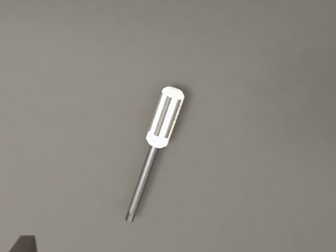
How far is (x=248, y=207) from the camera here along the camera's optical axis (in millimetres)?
344

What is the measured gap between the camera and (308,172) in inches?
13.26

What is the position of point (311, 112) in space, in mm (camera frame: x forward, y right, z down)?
(319, 123, -12)

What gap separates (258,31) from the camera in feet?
0.966

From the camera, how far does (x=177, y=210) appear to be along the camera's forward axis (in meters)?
0.340

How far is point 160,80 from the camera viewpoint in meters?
0.301

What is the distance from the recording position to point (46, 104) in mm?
301

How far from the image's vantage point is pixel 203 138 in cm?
32.0

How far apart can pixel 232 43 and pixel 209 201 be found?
0.470ft

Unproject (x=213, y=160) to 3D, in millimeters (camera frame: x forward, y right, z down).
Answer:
(327, 40, 31)

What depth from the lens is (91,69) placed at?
29.5cm

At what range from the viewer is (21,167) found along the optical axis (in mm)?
317

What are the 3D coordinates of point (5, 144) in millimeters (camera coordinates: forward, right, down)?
(310, -140, 16)
